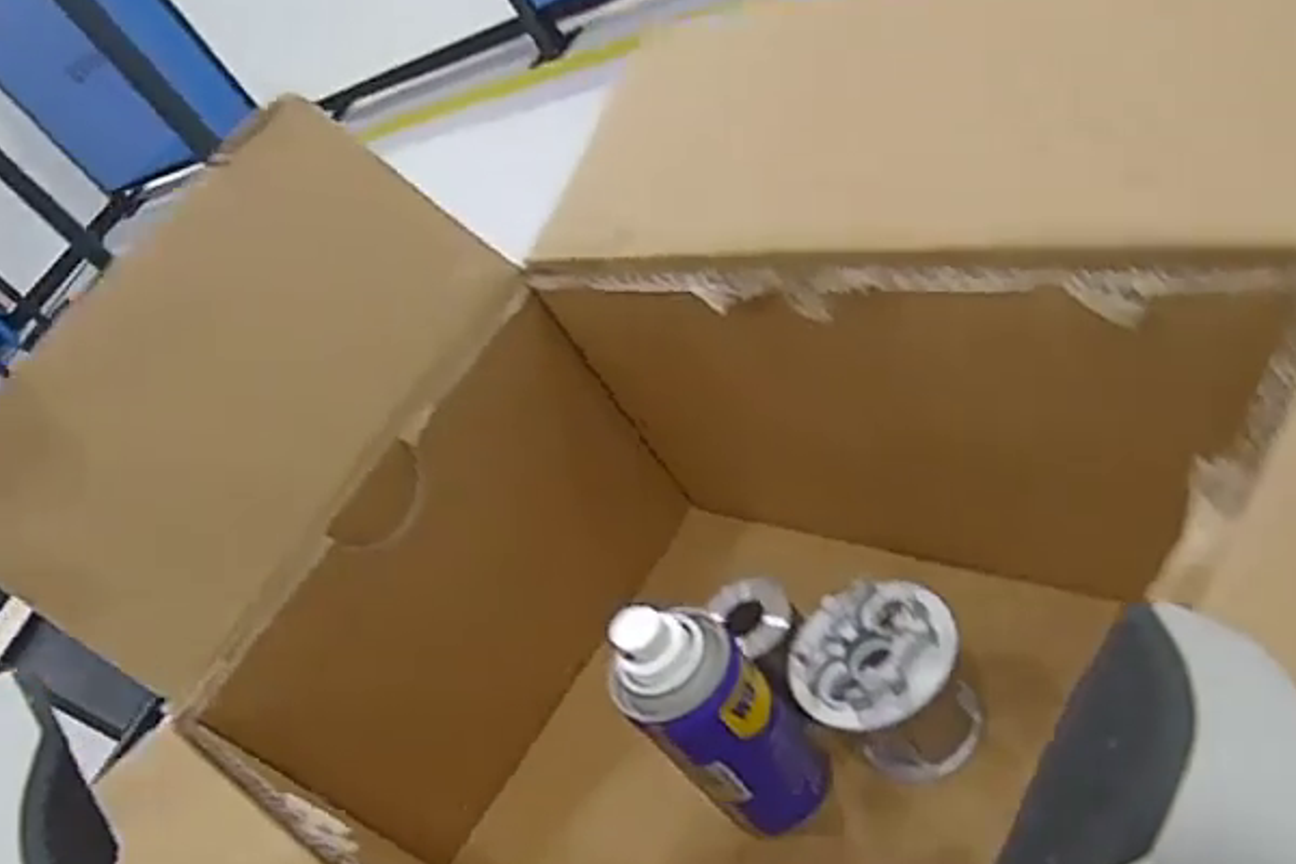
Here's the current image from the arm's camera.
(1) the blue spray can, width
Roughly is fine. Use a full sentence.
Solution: The width across the blue spray can works out to 4 cm.
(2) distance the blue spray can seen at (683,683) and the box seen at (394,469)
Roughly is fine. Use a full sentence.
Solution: Measured in 3D, the distance from the blue spray can seen at (683,683) to the box seen at (394,469) is 16 cm.
